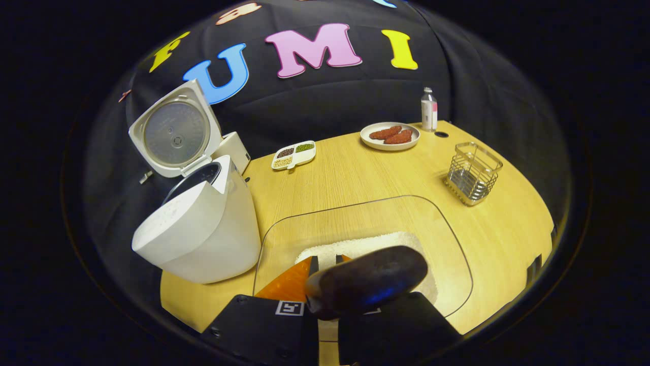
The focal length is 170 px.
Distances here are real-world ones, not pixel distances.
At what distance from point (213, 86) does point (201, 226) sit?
696 mm

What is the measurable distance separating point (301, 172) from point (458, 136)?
23.83 inches

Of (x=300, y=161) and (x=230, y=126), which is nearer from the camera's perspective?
(x=300, y=161)

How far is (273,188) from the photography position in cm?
44.3

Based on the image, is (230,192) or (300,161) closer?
(230,192)

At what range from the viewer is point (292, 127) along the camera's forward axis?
2.182 ft

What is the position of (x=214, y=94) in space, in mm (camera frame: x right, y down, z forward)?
(-479, -448, 462)

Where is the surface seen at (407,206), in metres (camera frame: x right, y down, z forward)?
(0.158, 0.043, 0.289)

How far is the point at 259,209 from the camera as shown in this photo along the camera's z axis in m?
0.386

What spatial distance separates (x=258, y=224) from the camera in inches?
13.47

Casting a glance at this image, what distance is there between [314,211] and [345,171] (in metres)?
0.155

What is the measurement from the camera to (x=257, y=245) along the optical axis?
24.8 centimetres

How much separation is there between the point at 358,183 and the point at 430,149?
0.913ft

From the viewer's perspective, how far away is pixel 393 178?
1.191 feet

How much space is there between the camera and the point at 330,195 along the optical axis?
0.366 metres

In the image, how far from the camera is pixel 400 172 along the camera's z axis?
372 millimetres

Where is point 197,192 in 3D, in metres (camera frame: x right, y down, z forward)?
(-0.151, 0.008, 0.149)

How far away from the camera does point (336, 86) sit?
560 millimetres

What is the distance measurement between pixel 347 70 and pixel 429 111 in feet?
1.254

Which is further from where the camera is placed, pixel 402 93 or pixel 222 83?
pixel 402 93

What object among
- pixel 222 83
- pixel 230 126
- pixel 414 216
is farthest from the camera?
pixel 230 126

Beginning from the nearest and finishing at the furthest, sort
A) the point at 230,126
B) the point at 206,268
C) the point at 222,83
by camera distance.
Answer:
the point at 206,268
the point at 222,83
the point at 230,126

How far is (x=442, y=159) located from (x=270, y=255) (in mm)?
501
